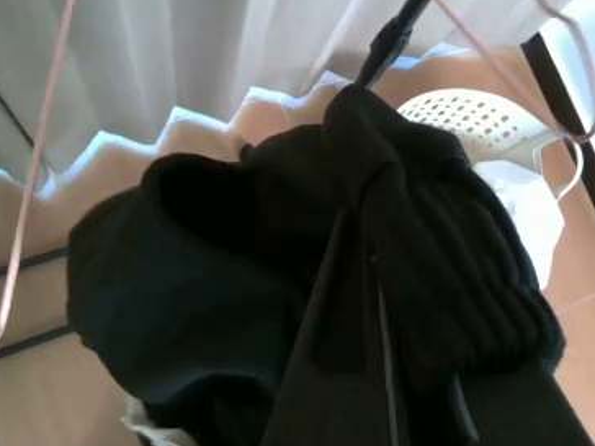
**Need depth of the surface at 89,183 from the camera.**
It's roughly 123.0 centimetres from the lens.

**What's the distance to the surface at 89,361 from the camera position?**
117.8 centimetres or so.

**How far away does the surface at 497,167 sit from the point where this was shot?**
Roughly 133.5 centimetres from the viewpoint.

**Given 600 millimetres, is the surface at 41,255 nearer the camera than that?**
No.

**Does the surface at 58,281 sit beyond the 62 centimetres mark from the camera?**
Yes.

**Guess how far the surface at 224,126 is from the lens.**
About 132.7 centimetres.

